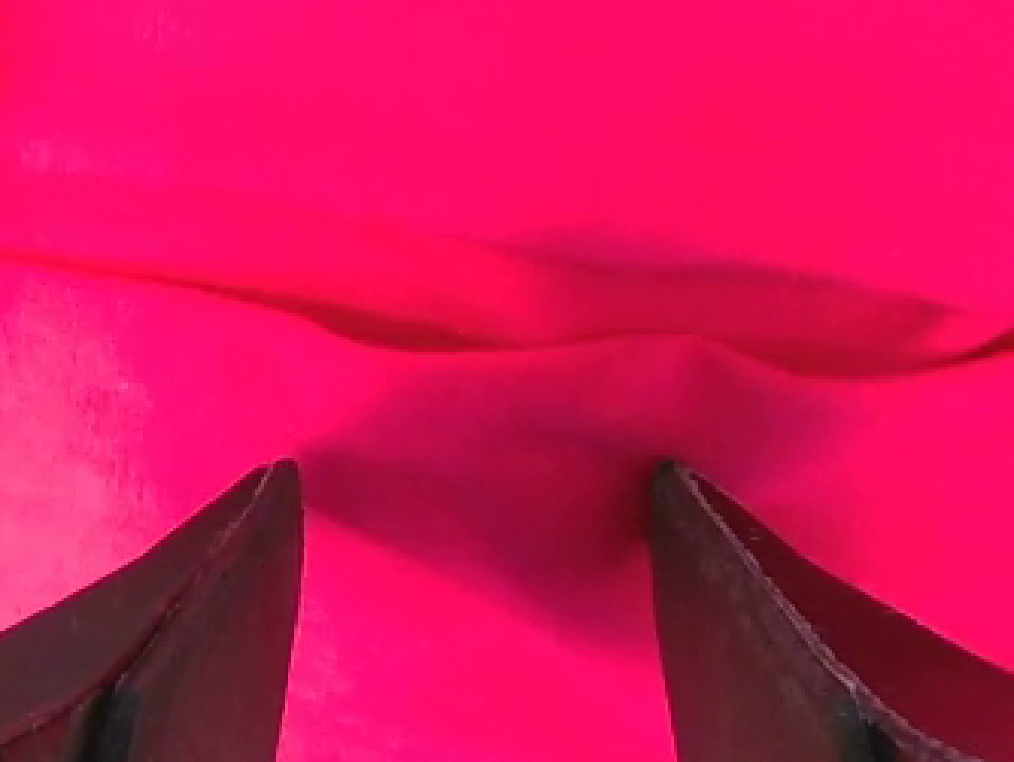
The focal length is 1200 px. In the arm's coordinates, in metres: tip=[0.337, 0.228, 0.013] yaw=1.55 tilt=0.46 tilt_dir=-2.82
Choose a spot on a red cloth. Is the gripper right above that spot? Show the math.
Red cloth: pixel (475, 59)
Spot straight below the gripper: (471, 496)
Gap right in the image ≈ 0.001 m
Gap up in the image ≈ 0.054 m
Image right, in the arm's axes = (cos(yaw), sin(yaw)) = (cos(1.55), sin(1.55)) = (0.021, 1.000)
Image up, in the arm's axes = (-sin(yaw), cos(yaw)) = (-1.000, 0.021)
Move = gap right × image right + gap up × image up = 0.001 × (0.021, 1.000) + 0.054 × (-1.000, 0.021) = (-0.054, 0.002) m
Target = tip + move = (0.337, 0.228) + (-0.054, 0.002) = (0.283, 0.230) m
Distance to move = √((-0.054)² + 0.002²) = 0.054 m
Lined up (within 0.02 m)? 0.054 ≥ 0.02, so no
